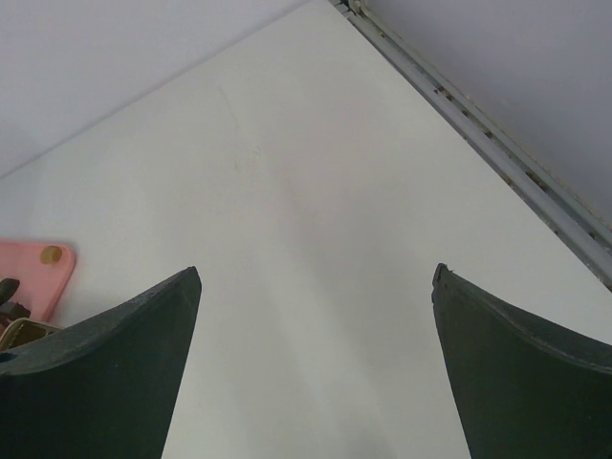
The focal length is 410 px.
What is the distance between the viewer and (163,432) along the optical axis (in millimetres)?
115

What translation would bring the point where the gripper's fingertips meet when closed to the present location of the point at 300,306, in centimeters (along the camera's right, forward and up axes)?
(-0.8, 26.8, -6.1)

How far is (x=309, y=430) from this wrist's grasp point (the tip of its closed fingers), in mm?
261

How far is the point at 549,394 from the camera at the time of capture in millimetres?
73

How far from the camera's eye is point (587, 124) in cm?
36.3

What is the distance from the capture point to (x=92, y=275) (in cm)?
52.9

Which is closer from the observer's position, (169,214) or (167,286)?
(167,286)

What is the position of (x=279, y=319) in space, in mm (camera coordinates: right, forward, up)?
(-26, 417, -91)

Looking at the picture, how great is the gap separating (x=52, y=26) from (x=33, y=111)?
14.0 centimetres

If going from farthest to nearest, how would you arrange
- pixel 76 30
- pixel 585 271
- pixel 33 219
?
pixel 33 219, pixel 76 30, pixel 585 271

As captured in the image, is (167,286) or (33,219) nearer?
(167,286)

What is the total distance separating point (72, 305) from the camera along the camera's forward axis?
517mm

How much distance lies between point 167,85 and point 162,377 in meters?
0.657

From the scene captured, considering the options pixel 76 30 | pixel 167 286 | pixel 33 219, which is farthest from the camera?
pixel 33 219

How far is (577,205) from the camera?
1.355 feet

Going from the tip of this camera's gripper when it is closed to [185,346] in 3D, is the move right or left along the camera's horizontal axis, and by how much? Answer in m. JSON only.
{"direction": "left", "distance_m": 0.042}

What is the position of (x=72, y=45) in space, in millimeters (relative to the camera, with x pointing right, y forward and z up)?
(-335, 596, 264)

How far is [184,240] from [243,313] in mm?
133

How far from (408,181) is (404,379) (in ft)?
0.682

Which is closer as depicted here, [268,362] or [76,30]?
[268,362]

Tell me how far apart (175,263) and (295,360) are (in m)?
0.197

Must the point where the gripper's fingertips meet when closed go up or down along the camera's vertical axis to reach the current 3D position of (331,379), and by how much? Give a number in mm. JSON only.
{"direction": "down", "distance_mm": 119}

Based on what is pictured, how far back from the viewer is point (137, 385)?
3.85 inches

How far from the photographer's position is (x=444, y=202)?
424 mm

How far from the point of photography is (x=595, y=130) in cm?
35.7

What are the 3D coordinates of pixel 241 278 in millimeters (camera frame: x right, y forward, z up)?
(-70, 455, -54)

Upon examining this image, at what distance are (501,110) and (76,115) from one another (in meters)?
0.632
